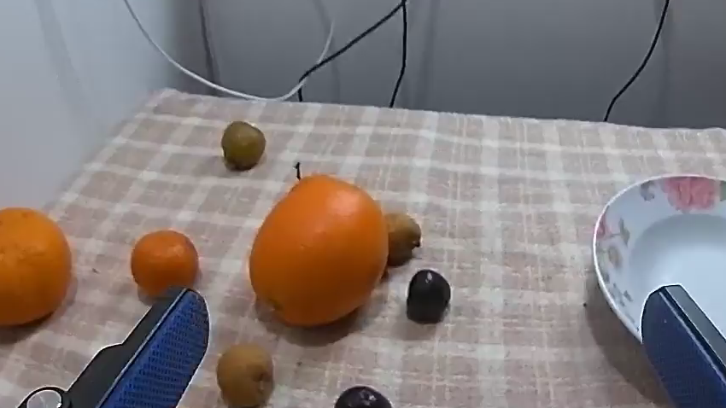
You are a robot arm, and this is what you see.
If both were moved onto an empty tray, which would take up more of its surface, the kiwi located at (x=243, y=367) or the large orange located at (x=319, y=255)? the large orange
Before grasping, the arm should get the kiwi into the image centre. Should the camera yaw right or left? left
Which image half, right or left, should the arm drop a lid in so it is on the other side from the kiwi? right
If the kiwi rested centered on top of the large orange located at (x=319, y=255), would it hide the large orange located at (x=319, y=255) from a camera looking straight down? no
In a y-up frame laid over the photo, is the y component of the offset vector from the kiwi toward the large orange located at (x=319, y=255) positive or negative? positive
